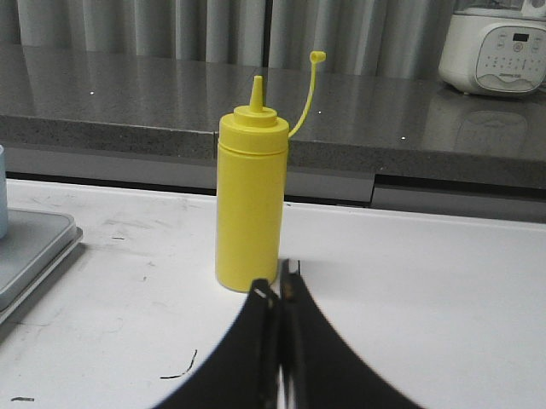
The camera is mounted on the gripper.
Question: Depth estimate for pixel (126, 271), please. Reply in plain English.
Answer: Pixel (126, 271) lies at roughly 0.429 meters from the camera.

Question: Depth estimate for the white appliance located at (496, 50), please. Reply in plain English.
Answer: The white appliance located at (496, 50) lies at roughly 0.849 meters from the camera.

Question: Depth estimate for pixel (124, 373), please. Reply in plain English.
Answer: Pixel (124, 373) lies at roughly 0.316 meters from the camera.

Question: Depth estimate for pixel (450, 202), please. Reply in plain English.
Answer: Pixel (450, 202) lies at roughly 0.593 meters from the camera.

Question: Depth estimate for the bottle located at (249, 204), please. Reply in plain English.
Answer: The bottle located at (249, 204) lies at roughly 0.361 meters from the camera.

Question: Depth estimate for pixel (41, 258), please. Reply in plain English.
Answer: Pixel (41, 258) lies at roughly 0.384 meters from the camera.

